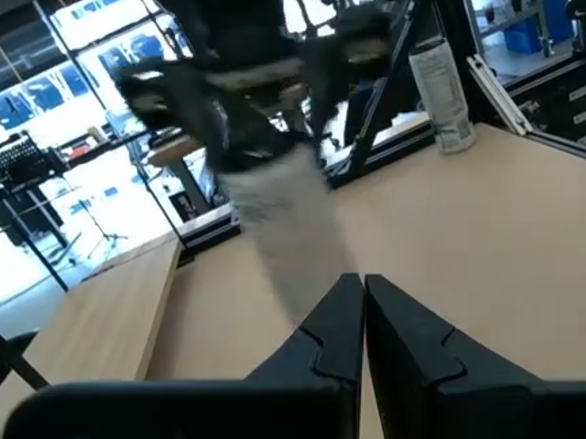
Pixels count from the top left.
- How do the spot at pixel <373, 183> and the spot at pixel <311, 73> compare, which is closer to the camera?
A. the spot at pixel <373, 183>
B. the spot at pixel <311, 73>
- B.
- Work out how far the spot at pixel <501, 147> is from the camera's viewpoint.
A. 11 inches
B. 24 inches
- B.
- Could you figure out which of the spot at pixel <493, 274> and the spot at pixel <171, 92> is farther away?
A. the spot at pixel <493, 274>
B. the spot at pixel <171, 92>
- A.
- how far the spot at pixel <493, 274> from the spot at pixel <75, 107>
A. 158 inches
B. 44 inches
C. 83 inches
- A.
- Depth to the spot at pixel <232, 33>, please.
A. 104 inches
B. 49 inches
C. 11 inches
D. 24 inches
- C.
